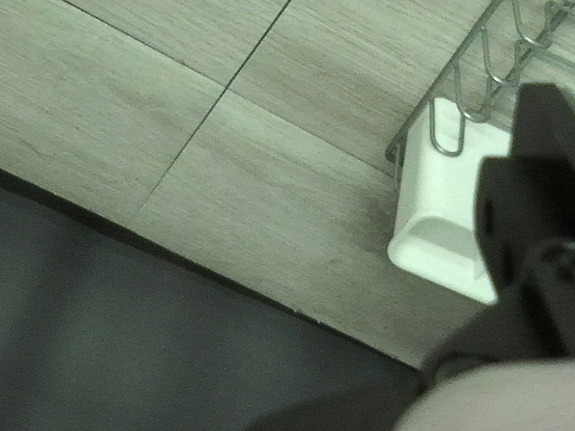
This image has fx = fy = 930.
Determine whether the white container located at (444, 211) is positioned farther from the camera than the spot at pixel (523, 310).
yep
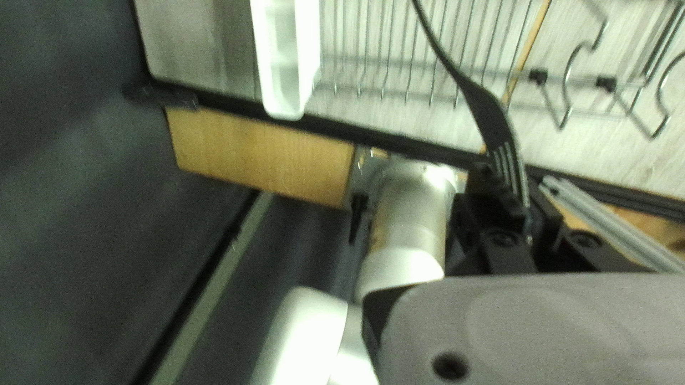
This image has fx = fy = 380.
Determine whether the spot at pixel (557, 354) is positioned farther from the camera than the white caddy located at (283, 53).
nope
